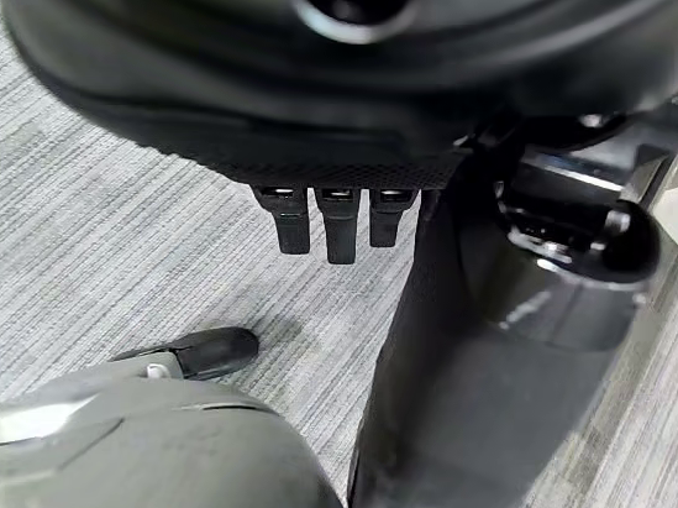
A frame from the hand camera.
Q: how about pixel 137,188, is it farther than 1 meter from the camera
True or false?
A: False
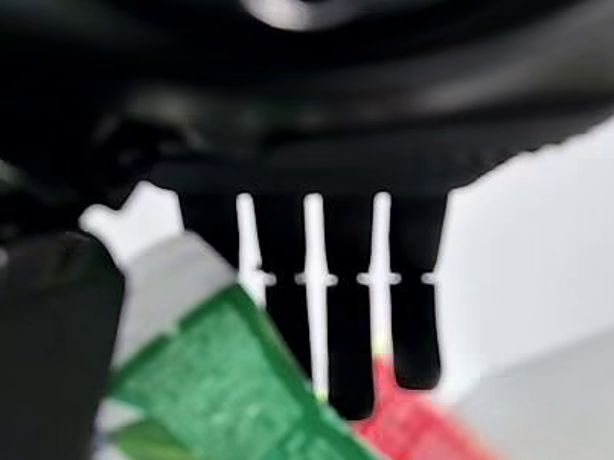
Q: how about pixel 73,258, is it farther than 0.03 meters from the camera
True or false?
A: True
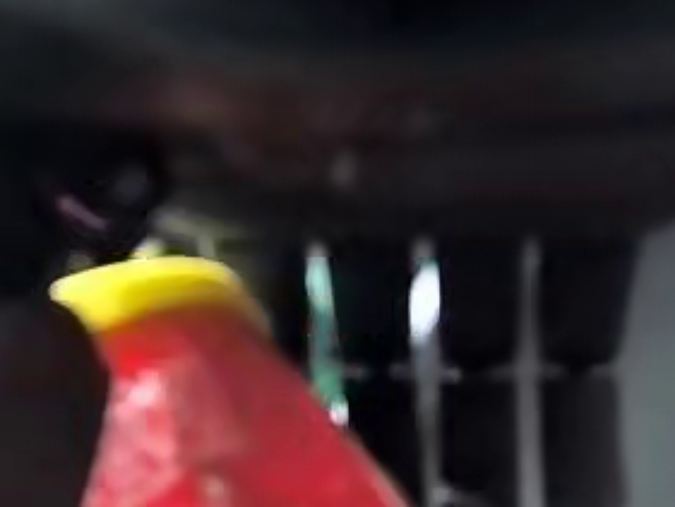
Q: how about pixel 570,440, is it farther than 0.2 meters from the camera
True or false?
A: False
